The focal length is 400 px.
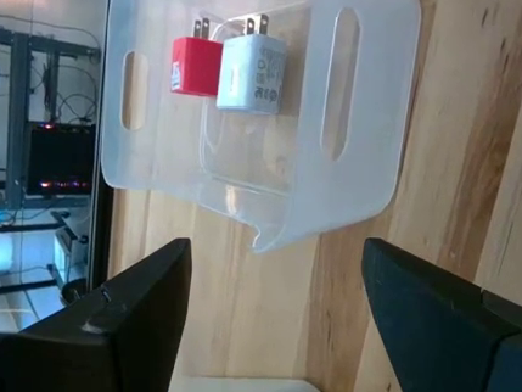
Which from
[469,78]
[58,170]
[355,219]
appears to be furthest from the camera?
[58,170]

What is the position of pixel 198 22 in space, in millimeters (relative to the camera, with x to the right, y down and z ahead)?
(-47, -130, 291)

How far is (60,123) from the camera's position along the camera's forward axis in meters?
2.563

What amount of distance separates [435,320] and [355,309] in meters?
0.151

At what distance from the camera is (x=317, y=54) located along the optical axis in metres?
0.137

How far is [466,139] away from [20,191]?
120.18 inches

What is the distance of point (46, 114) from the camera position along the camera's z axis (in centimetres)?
277.7

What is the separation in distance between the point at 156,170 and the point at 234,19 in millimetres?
127

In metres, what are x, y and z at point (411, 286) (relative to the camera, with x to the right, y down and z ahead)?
(0.031, 0.018, 0.081)

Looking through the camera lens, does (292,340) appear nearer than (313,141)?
No

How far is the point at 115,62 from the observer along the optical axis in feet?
0.897

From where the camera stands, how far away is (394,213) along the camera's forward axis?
0.656 ft

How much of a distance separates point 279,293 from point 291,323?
0.020 m

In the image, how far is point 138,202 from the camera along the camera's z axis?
0.425 meters

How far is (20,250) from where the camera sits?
10.080 feet

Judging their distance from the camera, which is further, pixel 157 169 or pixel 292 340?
pixel 157 169

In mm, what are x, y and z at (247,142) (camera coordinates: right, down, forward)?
(-10, -38, 282)

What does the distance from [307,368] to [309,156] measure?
15.8cm

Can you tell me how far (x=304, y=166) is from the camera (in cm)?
14.7

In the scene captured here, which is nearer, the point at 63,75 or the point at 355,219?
the point at 355,219

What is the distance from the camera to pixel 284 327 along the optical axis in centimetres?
26.1

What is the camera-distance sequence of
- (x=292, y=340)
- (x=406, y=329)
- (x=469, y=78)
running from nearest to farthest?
(x=406, y=329), (x=469, y=78), (x=292, y=340)

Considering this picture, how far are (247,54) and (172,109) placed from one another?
0.315 ft
